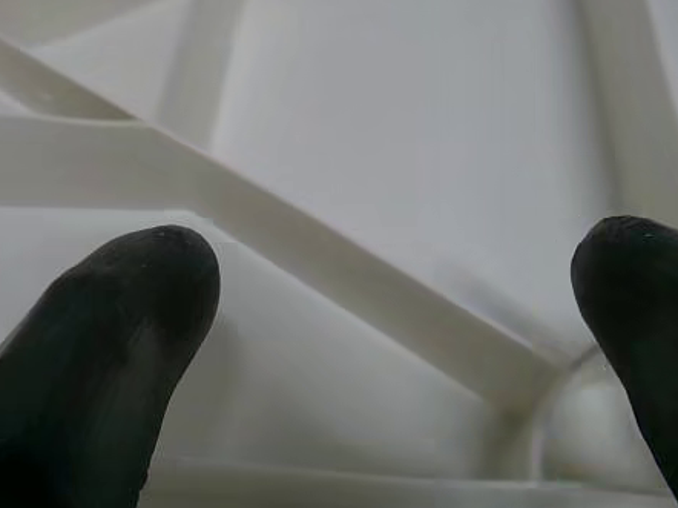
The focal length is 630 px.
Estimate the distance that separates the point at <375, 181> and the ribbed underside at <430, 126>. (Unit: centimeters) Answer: 2.2 centimeters
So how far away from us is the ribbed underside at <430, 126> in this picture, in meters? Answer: 0.150 meters
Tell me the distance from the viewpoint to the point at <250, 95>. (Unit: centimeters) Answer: 16.0 centimeters
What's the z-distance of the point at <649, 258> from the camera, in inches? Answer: 3.2 inches
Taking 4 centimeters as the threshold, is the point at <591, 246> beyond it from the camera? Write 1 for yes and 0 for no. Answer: 1
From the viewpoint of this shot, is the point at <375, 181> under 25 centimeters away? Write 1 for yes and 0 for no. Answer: 1
